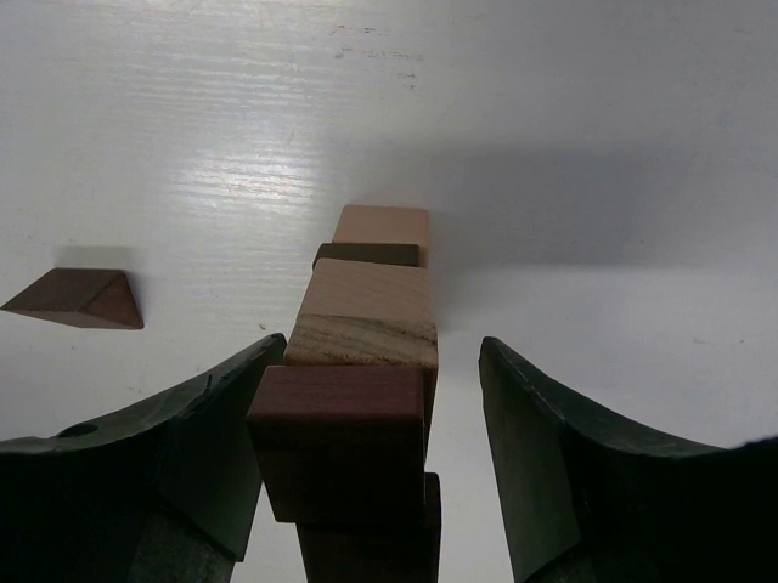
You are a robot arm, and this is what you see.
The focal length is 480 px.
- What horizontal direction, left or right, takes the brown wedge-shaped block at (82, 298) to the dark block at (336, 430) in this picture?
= right
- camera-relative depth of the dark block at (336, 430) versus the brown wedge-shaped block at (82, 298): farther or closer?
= closer
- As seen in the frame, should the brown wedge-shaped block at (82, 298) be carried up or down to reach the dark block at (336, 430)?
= down
